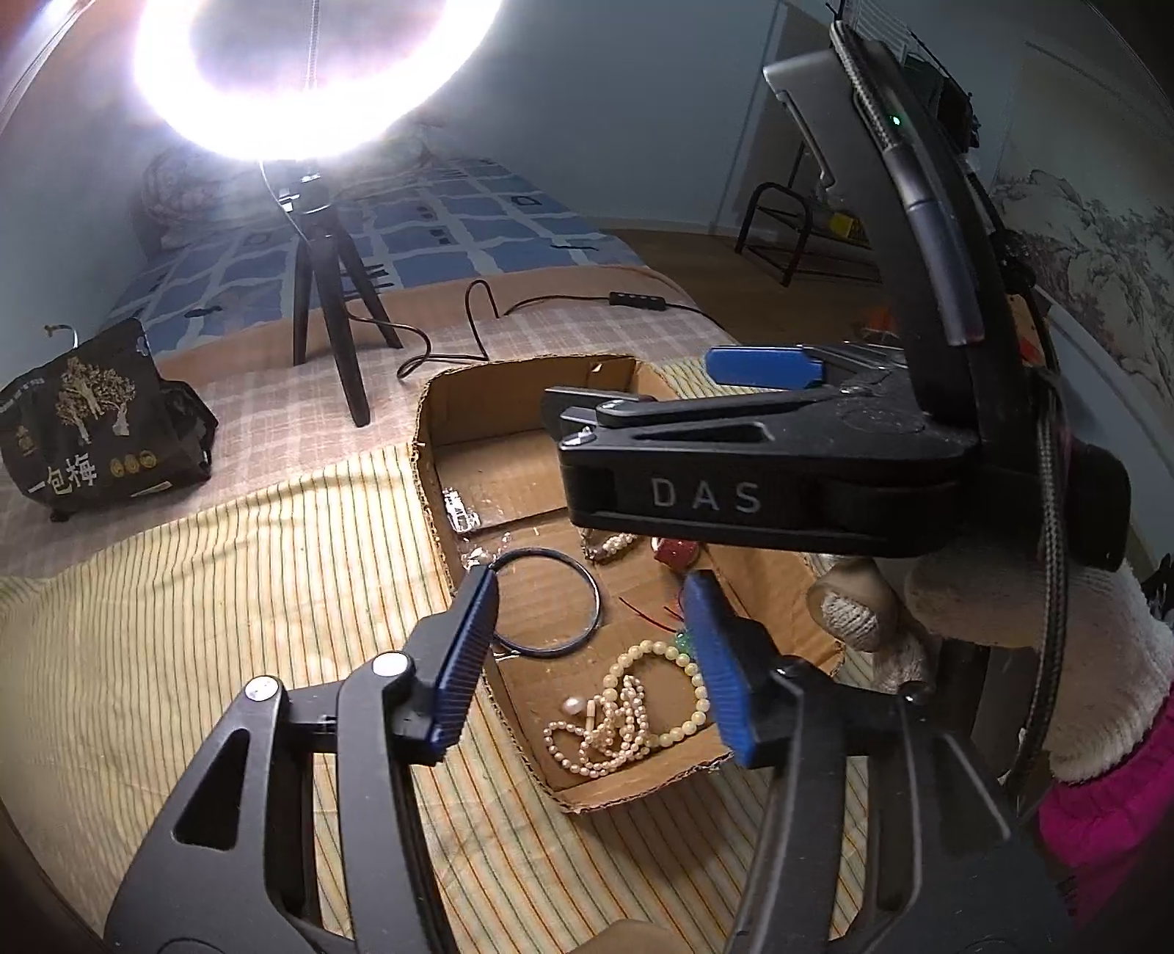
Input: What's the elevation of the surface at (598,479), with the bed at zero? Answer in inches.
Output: 7.0 inches
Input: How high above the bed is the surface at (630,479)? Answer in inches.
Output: 7.1 inches
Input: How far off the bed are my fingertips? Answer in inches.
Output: 5.0 inches
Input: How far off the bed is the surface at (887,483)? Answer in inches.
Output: 8.1 inches
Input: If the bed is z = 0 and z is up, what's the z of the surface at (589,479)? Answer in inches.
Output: 7.0 inches
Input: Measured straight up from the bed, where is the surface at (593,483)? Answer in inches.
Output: 6.9 inches
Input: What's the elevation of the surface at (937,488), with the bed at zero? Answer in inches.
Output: 8.2 inches
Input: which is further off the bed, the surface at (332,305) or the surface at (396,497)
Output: the surface at (332,305)
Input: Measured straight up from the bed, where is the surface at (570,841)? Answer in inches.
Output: 0.0 inches
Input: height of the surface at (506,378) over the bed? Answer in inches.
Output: 2.1 inches
